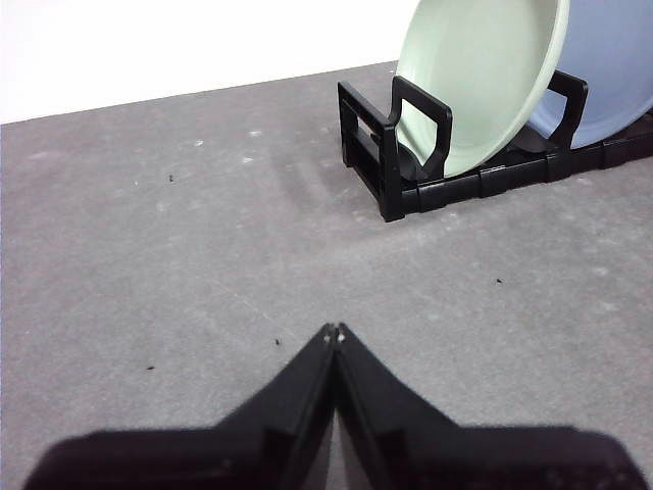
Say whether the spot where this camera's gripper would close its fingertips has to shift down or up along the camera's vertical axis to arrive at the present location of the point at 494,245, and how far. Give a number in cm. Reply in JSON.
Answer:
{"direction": "up", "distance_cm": 2.7}

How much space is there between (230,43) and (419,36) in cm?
33.9

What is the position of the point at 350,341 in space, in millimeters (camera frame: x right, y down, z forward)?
(4, 24, 117)

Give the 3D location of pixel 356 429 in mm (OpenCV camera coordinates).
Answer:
(4, 36, 90)

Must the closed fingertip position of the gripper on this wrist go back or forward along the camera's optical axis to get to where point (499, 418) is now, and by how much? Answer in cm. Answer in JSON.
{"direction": "forward", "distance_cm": 8.7}

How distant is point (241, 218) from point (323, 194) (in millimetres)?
76

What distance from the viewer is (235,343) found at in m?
0.274

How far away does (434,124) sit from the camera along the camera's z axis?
1.359ft

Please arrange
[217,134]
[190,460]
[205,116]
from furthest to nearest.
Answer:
[205,116] → [217,134] → [190,460]

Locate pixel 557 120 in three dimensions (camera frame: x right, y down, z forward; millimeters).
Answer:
(190, -106, 396)

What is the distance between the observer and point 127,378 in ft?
0.852

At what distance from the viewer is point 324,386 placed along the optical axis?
10.7 centimetres

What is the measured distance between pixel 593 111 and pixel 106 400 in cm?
40.9

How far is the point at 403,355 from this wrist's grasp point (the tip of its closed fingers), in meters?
0.133

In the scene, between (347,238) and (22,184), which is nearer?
(347,238)

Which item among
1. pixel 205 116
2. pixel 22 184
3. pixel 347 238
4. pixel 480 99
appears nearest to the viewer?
pixel 347 238

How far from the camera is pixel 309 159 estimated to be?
468 mm

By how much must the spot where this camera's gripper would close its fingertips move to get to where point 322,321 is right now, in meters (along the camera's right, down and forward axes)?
(-0.007, 0.019, 0.150)

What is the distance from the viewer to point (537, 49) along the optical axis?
0.325 meters

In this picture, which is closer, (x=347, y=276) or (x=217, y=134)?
(x=347, y=276)

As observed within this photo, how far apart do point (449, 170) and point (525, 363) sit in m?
0.177

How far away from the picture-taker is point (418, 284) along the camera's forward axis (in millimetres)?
302

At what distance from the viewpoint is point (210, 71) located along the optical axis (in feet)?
2.212

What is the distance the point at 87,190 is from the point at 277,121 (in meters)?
0.224

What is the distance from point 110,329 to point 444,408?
0.678 feet

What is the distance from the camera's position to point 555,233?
33.3 cm

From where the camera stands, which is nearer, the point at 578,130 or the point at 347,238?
the point at 347,238
